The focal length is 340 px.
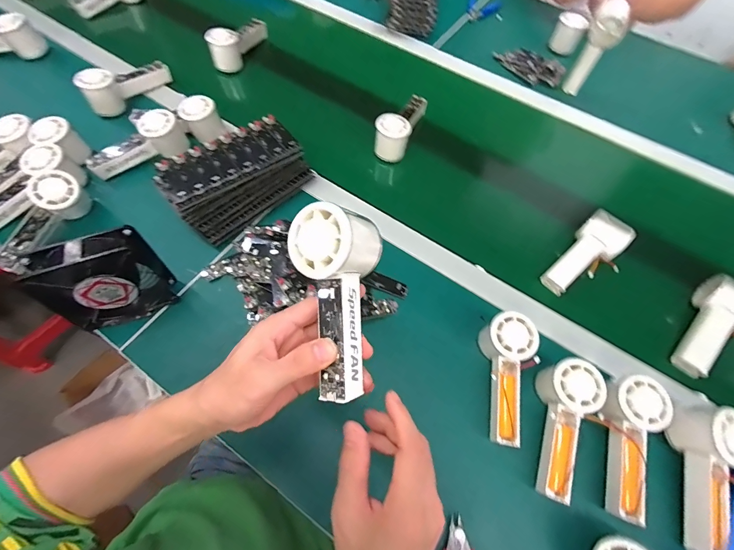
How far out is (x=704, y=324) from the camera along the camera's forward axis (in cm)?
47.1

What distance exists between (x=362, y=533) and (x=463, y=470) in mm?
266

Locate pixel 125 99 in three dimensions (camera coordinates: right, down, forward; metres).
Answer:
(-0.456, -0.333, 0.650)

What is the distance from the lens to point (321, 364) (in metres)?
0.26

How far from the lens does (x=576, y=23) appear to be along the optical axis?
764 mm

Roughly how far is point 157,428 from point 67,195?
0.41 meters

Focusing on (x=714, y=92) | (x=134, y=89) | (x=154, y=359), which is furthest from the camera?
(x=714, y=92)

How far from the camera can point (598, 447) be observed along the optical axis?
41.4 centimetres

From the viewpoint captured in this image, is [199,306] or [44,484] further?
[199,306]

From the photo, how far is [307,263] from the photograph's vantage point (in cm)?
26.2

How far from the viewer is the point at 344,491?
247mm

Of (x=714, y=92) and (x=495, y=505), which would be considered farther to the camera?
(x=714, y=92)

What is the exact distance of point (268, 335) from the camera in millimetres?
277

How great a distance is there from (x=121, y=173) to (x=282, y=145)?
28.8 cm

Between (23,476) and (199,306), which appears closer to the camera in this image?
(23,476)

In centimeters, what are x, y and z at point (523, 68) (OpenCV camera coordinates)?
(34.1, -45.0, 74.9)

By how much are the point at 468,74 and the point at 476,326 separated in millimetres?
609

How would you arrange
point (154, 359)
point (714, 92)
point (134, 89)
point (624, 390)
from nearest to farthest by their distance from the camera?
point (624, 390)
point (154, 359)
point (134, 89)
point (714, 92)

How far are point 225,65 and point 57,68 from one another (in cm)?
40.9

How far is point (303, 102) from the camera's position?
2.949 ft

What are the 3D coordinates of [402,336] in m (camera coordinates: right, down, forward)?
(0.057, 0.098, 0.547)

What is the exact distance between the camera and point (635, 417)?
0.39 meters

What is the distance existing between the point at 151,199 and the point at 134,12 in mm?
609
